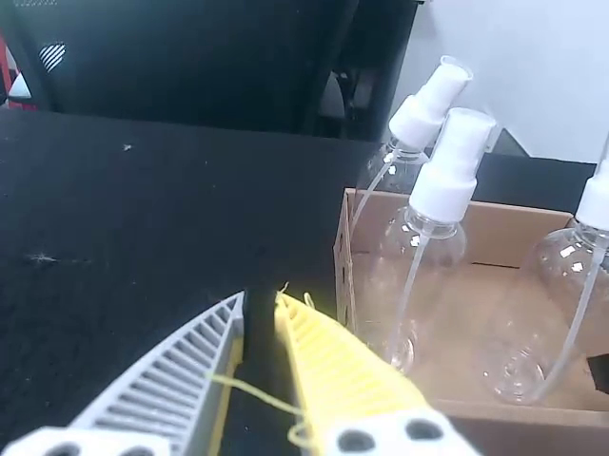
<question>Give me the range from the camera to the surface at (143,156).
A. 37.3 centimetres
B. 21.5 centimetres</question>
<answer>A. 37.3 centimetres</answer>
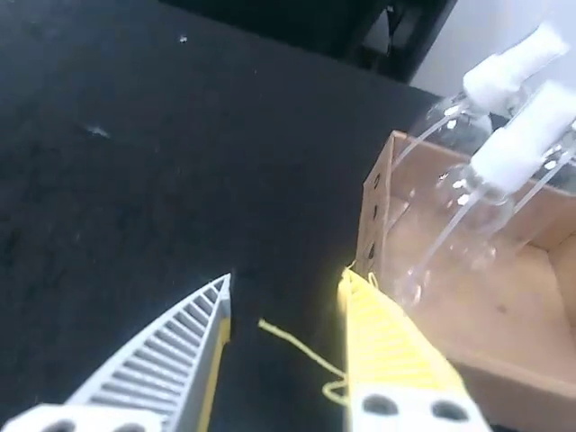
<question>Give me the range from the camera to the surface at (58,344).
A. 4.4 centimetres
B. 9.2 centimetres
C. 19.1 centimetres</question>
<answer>C. 19.1 centimetres</answer>
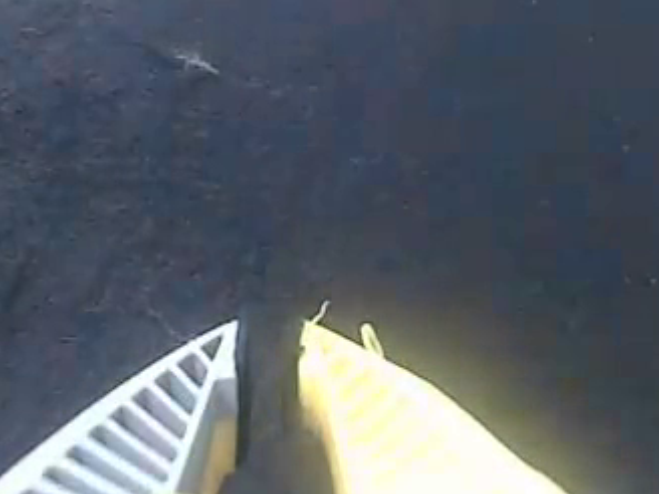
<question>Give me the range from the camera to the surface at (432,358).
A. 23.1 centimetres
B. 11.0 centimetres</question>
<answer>A. 23.1 centimetres</answer>
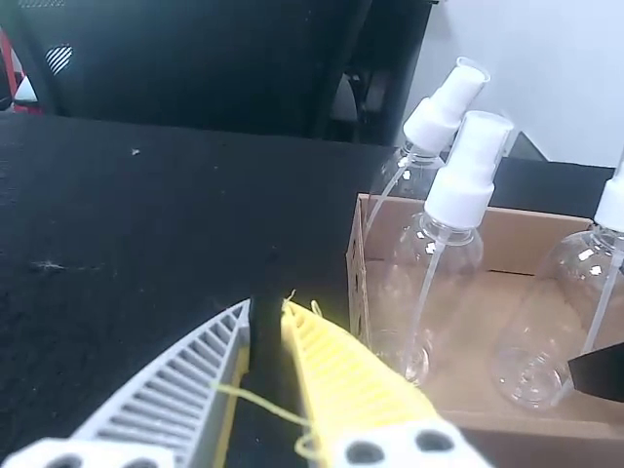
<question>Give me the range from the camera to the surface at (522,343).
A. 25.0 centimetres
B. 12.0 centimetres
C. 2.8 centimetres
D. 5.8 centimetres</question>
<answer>A. 25.0 centimetres</answer>
